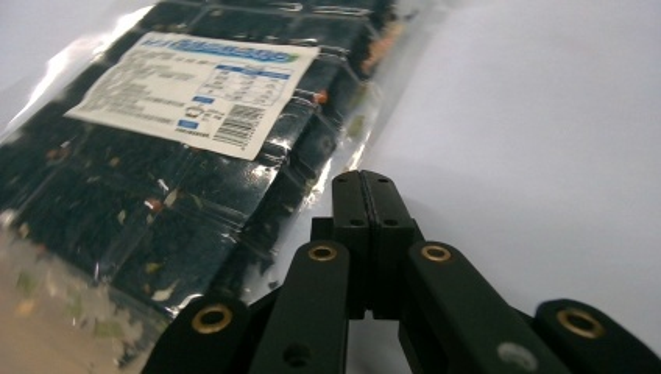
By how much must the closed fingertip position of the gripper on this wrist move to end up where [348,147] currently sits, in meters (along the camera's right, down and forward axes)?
(-0.002, -0.022, 0.018)

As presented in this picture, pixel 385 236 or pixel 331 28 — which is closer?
pixel 385 236

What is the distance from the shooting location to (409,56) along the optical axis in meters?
0.161

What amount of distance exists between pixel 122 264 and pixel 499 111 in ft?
0.487

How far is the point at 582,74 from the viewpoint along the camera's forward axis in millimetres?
138

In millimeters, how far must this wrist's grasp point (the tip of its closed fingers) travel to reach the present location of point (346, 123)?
40

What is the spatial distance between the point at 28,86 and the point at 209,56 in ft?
0.419

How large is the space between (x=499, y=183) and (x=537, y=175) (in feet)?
0.043

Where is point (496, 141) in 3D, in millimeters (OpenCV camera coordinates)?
(63, -17, 128)

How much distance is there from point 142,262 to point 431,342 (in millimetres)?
90

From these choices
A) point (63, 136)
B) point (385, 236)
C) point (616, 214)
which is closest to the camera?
point (385, 236)

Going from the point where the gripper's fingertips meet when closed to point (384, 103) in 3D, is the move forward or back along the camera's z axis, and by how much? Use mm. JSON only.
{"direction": "forward", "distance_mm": 37}

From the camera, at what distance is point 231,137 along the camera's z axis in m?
0.125

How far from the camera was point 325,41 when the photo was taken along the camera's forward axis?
0.143 meters

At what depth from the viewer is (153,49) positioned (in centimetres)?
15.9

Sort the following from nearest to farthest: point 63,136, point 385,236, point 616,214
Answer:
1. point 385,236
2. point 616,214
3. point 63,136

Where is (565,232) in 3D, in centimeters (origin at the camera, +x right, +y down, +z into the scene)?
(7.5, 1.5, 10.7)

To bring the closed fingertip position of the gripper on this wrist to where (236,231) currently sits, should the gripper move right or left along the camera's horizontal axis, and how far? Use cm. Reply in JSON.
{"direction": "left", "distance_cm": 3.9}

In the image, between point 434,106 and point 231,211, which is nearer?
point 231,211

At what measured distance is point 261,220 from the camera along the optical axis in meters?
0.114

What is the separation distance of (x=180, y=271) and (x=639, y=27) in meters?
0.209

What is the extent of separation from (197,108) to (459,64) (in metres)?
0.115

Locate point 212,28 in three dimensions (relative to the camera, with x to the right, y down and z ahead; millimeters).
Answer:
(-55, -75, 159)

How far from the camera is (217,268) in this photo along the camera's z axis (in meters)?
0.104

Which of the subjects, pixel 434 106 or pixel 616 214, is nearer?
pixel 616 214

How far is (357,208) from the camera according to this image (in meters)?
0.085

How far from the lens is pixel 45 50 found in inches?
8.28
